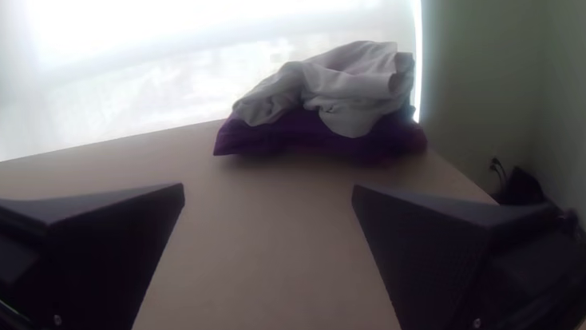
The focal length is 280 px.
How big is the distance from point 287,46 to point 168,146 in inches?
17.03

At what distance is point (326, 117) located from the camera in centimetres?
33.7

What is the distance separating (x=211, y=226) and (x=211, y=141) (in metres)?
0.214

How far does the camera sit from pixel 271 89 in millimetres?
359

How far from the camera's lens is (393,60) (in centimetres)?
33.1

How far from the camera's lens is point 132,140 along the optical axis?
0.492m

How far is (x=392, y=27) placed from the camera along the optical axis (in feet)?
2.269

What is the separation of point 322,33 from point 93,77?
68.9 cm

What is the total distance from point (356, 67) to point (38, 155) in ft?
2.427

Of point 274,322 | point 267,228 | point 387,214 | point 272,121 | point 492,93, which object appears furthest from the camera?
point 492,93

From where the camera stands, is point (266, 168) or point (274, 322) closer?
point (274, 322)

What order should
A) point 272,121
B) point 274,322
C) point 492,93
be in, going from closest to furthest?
point 274,322, point 272,121, point 492,93

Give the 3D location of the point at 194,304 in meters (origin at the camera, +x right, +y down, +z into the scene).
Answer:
(-0.078, 0.120, 0.197)

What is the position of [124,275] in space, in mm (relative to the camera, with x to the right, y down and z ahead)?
(-47, 34, 64)

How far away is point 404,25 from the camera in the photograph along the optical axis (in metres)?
0.689

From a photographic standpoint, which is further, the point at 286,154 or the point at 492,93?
the point at 492,93

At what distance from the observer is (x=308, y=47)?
0.703 meters

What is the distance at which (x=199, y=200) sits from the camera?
1.047 feet

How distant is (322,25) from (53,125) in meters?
0.928

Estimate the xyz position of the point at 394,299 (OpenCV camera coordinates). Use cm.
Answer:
(3.4, 4.6, 8.0)

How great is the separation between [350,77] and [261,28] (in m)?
0.455

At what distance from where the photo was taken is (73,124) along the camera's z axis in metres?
0.673

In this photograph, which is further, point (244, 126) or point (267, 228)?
point (244, 126)
